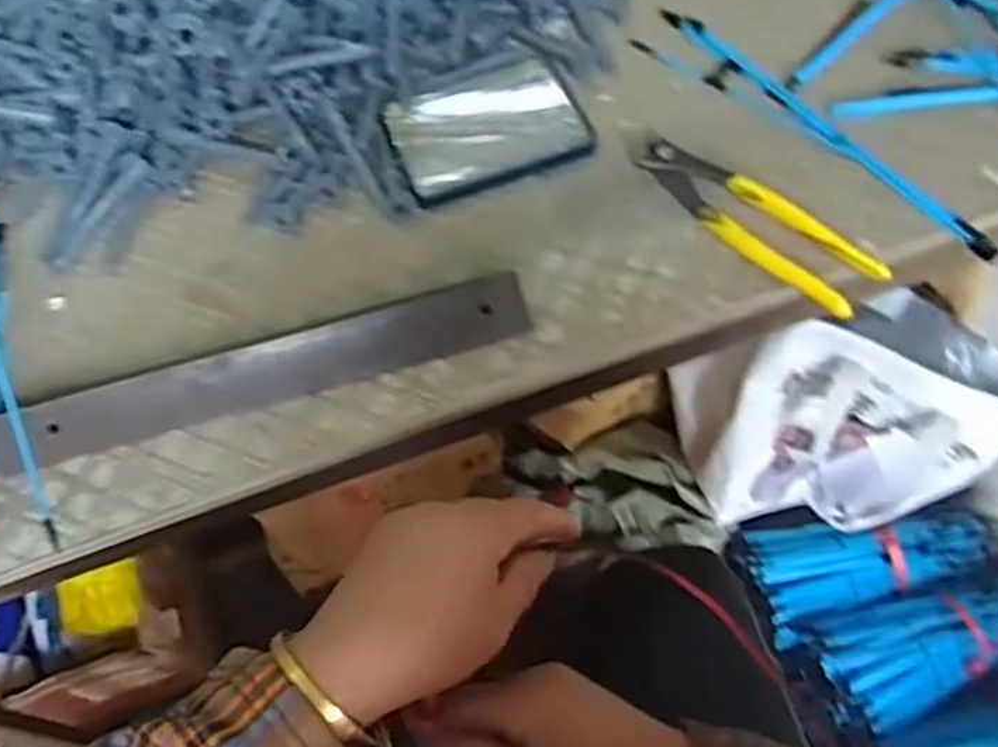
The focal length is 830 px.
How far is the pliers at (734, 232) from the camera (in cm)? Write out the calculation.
Edge pixels: (652, 137), (875, 282)
True size parallel to the image plane: about 16.4 cm
Size in pixels = sqrt((875 - 652)^2 + (282 - 137)^2) = 266 px
Depth = focal length * true size / size in pixels = 830 * 16.4 / 266 = 51.2 cm
